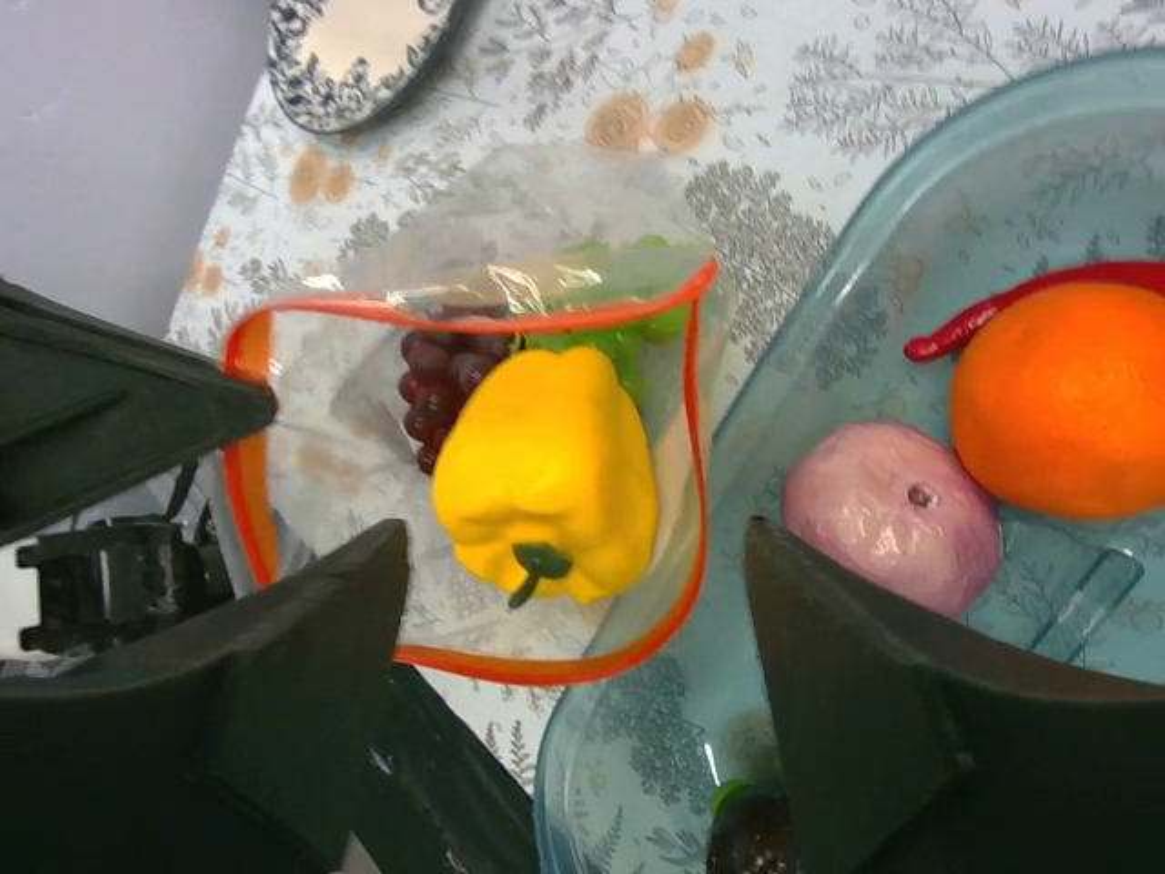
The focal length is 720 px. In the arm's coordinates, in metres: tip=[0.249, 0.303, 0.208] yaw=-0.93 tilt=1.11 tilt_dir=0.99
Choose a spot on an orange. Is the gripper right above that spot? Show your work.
Orange: pixel (1058, 390)
Spot straight below the gripper: (710, 537)
Error right in the picture ≈ 0.087 m
Error up in the picture ≈ 0.043 m
Picture right, in the arm's axes = (cos(yaw), sin(yaw)) = (cos(-0.93), sin(-0.93)) = (0.598, -0.802)
Picture up, in the arm's axes = (-sin(yaw), cos(yaw)) = (0.802, 0.598)
Move = error right × picture right + error up × picture up = 0.087 × (0.598, -0.802) + 0.043 × (0.802, 0.598) = (0.087, -0.044) m
Goal = tip + move = (0.249, 0.303) + (0.087, -0.044) = (0.336, 0.259) m
Length of the move = √(0.087² + (-0.044)²) = 0.097 m
Lined up (within 0.02 m)? 0.097 ≥ 0.02, so no
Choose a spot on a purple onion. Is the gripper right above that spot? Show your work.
Purple onion: pixel (880, 496)
Spot straight below the gripper: (710, 537)
Error right in the picture ≈ 0.034 m
Error up in the picture ≈ 0.013 m
Picture right, in the arm's axes = (cos(yaw), sin(yaw)) = (cos(-0.93), sin(-0.93)) = (0.598, -0.802)
Picture up, in the arm's axes = (-sin(yaw), cos(yaw)) = (0.802, 0.598)
Move = error right × picture right + error up × picture up = 0.034 × (0.598, -0.802) + 0.013 × (0.802, 0.598) = (0.031, -0.019) m
Goal = tip + move = (0.249, 0.303) + (0.031, -0.019) = (0.280, 0.284) m
Length of the move = √(0.031² + (-0.019)²) = 0.036 m
Lined up (within 0.02 m)? 0.036 ≥ 0.02, so no
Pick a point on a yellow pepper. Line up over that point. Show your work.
Yellow pepper: pixel (543, 477)
Spot straight below the gripper: (710, 537)
Error right in the picture ≈ -0.048 m
Error up in the picture ≈ 0.017 m
Picture right, in the arm's axes = (cos(yaw), sin(yaw)) = (cos(-0.93), sin(-0.93)) = (0.598, -0.802)
Picture up, in the arm's axes = (-sin(yaw), cos(yaw)) = (0.802, 0.598)
Move = error right × picture right + error up × picture up = -0.048 × (0.598, -0.802) + 0.017 × (0.802, 0.598) = (-0.015, 0.049) m
Goal = tip + move = (0.249, 0.303) + (-0.015, 0.049) = (0.234, 0.352) m
Length of the move = √((-0.015)² + 0.049²) = 0.051 m
Already lined up (within 0.02 m)? 0.051 ≥ 0.02, so no
